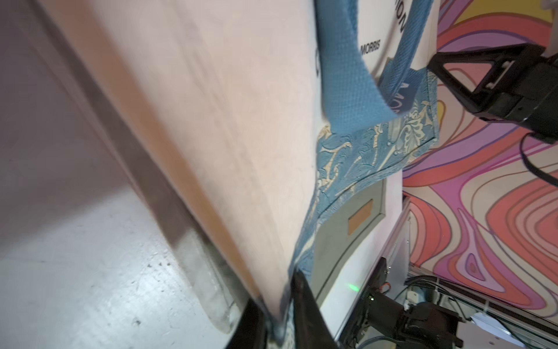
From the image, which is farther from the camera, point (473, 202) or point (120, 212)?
point (473, 202)

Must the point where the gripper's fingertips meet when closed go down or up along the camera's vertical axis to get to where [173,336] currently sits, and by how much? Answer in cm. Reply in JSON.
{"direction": "down", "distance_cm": 6.3}

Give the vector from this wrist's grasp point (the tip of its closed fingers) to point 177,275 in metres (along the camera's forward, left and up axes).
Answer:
(0.043, 0.073, -0.019)

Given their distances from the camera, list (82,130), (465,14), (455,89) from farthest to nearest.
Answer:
(465,14)
(455,89)
(82,130)

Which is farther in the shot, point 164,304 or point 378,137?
point 378,137

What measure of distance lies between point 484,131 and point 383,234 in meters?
0.282

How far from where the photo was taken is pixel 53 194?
9.3 cm

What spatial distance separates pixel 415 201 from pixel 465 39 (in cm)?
37.7

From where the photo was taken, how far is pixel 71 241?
3.93 inches

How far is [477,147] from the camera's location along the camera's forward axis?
416mm

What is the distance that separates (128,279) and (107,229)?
0.108 feet

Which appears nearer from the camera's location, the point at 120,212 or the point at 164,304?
the point at 120,212

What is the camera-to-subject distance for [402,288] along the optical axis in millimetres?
657

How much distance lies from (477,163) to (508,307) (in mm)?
409

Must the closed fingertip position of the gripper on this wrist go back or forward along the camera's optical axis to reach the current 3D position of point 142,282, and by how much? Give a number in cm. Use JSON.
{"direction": "forward", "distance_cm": 2.9}

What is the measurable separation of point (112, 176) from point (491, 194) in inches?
25.78

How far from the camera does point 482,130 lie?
39.9 cm

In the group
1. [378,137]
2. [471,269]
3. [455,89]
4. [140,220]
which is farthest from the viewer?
[471,269]

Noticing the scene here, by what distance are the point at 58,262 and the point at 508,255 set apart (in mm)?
772

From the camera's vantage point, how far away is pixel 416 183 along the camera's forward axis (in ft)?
1.776

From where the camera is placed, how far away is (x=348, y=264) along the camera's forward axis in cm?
33.1

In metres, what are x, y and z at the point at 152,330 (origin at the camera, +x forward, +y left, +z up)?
(0.132, 0.087, -0.101)

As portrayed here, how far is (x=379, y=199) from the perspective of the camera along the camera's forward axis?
0.351m

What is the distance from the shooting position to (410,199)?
57.5cm

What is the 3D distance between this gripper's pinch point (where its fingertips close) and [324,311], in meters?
0.259

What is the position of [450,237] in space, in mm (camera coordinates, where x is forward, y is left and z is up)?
(548, -477, -173)

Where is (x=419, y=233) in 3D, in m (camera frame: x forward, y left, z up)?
(0.607, -0.434, -0.179)
